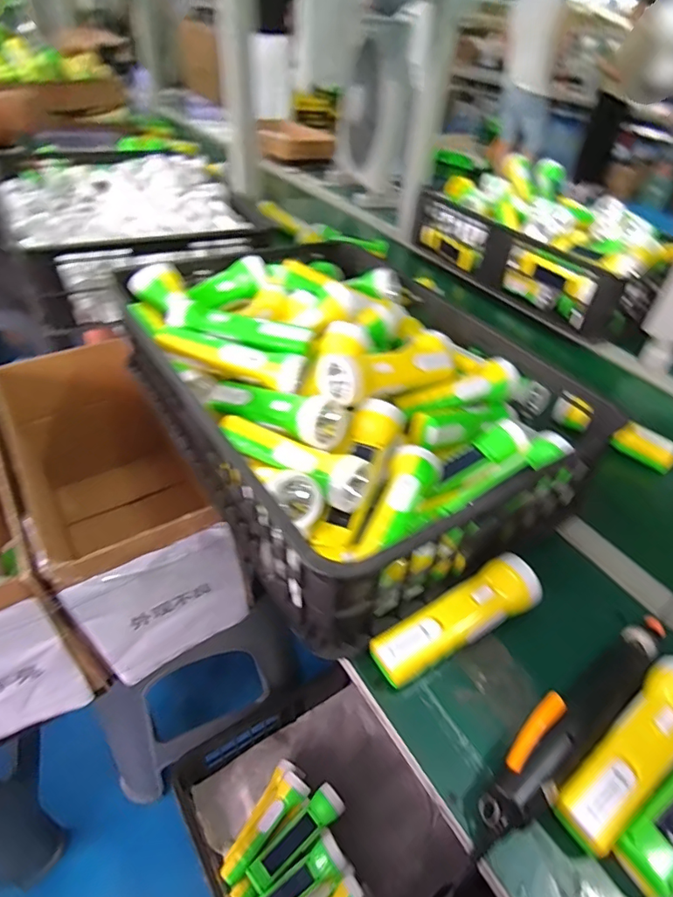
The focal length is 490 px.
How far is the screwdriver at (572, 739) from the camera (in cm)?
41.8
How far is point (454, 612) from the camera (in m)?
0.440
